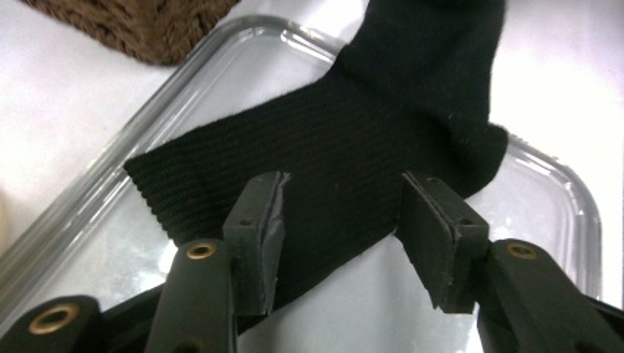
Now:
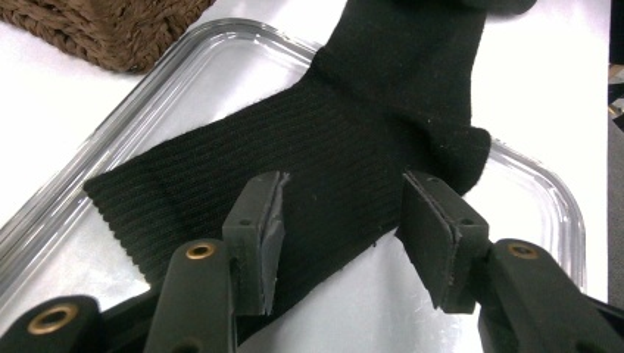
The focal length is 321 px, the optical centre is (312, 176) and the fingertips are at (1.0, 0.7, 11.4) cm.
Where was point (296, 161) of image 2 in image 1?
[320, 150]
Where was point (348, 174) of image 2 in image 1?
[368, 164]
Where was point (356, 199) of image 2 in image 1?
[366, 194]
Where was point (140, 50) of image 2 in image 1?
[174, 44]
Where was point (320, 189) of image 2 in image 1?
[334, 181]
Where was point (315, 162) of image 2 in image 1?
[338, 152]
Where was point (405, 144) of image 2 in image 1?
[425, 139]
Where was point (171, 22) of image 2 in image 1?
[203, 18]
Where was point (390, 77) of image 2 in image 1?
[413, 72]
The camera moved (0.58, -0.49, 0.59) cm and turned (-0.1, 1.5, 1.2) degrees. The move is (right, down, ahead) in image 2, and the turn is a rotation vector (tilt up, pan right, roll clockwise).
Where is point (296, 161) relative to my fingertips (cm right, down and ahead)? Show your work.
In image 1: (320, 150)
Lens distortion: small
With the camera's turn undone = (320, 150) rotated by (0.1, -1.5, -1.2) degrees = (311, 149)
Parallax in x = 311 - 296 = 15 px
Pixels from centre = 311 - 312 = -1 px
Depth = (focal length * move right - pixels from centre * move ahead) / parallax = (321 * 0.58 - (-1) * 0.59) / 15 = (186.18 - (-0.59)) / 15 = 186.77 / 15 = 12.5 cm
Right of the camera = (x - centre x) * depth / focal length = (296 - 312) * 12.5 / 321 = -0.6 cm
Down from the camera = (y - centre y) * depth / focal length = (161 - 176) * 12.5 / 321 = -0.6 cm
Offset = (right, down, depth) - fingertips = (-0.6, -0.6, 12.5) - (1.0, 0.7, 11.4) = (-1.6, -1.3, 1.1) cm
Would the fingertips close on that exact spot? no
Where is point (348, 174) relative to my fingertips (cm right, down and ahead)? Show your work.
In image 1: (368, 164)
Lens distortion: small
With the camera's turn undone = (368, 164) rotated by (0.1, -1.5, -1.2) degrees = (359, 162)
Parallax in y = 162 - 174 = -12 px
Pixels from centre = 162 - 176 = -14 px
Depth = (focal length * move down - pixels from centre * move ahead) / parallax = (321 * (-0.49) - (-14) * 0.59) / (-12) = (-157.29 - (-8.26)) / (-12) = -149.03 / (-12) = 12.4 cm
Right of the camera = (x - centre x) * depth / focal length = (348 - 312) * 12.4 / 321 = 1.4 cm
Down from the camera = (y - centre y) * depth / focal length = (174 - 176) * 12.4 / 321 = -0.1 cm
Offset = (right, down, depth) - fingertips = (1.4, -0.1, 12.4) - (1.0, 0.7, 11.4) = (0.4, -0.8, 1.0) cm
Would the fingertips close on that exact spot? maybe
